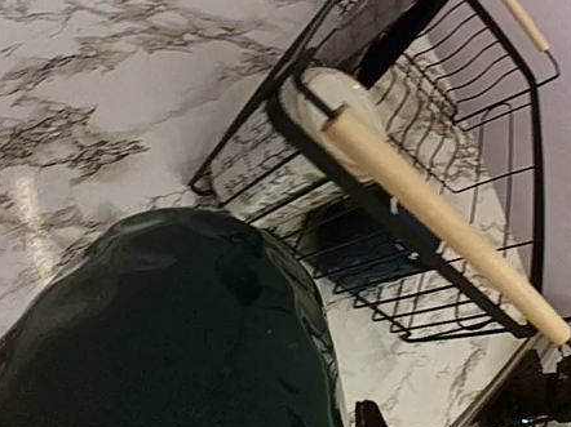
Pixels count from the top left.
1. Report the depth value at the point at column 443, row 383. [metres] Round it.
Around 0.47 m
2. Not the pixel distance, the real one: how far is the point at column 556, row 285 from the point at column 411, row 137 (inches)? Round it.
Around 16 in
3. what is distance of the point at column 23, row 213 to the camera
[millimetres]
Around 280 mm
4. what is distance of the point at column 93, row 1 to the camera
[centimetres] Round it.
Around 36 cm
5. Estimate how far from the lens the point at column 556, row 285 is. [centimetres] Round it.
Around 67 cm
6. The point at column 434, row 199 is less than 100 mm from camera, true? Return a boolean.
False
